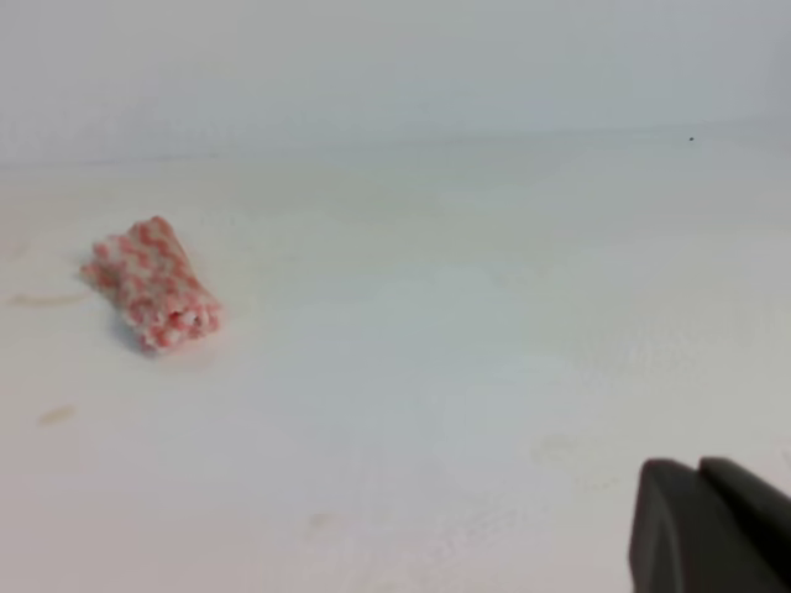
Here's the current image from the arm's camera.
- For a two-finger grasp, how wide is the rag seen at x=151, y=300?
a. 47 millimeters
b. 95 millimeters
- a
